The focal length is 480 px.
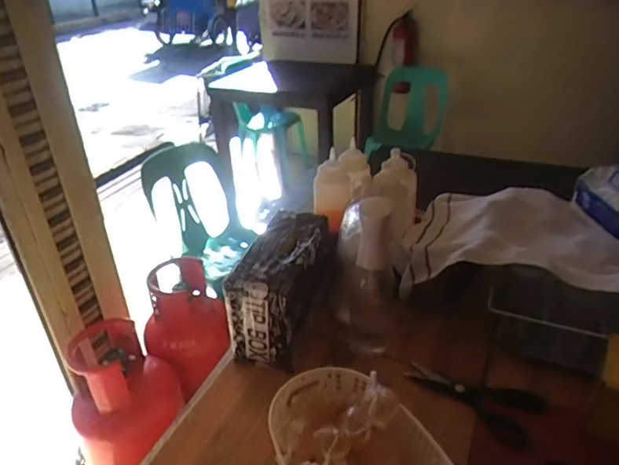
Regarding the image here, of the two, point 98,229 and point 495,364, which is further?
point 98,229

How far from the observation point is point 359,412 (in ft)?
1.906

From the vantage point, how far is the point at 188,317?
1484mm

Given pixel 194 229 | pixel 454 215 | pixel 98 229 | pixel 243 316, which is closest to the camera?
pixel 243 316

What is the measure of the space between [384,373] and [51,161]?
943 mm

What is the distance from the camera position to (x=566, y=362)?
30.63 inches

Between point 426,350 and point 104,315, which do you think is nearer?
point 426,350

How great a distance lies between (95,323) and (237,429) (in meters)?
0.833

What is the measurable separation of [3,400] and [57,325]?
0.585 meters

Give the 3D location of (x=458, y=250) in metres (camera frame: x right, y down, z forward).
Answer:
(0.253, 0.030, 0.825)

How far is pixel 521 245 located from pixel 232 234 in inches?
53.64

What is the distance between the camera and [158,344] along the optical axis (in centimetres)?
145.2

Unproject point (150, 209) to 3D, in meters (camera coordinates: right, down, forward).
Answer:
(-0.582, -0.085, 1.776)

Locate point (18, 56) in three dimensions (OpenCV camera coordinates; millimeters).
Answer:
(-634, -384, 1056)

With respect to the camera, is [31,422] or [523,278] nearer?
[523,278]

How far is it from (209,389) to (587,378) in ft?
1.966

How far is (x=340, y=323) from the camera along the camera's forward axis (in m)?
0.885

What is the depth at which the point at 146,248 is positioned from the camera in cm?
180.0

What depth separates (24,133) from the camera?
1.109m

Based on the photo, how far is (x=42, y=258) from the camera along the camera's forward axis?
1.207 m

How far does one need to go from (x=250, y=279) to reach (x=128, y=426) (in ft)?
2.523

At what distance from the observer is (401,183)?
101.1 centimetres

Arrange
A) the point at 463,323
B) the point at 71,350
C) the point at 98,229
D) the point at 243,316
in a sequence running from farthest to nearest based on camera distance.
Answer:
the point at 98,229 > the point at 71,350 > the point at 463,323 > the point at 243,316
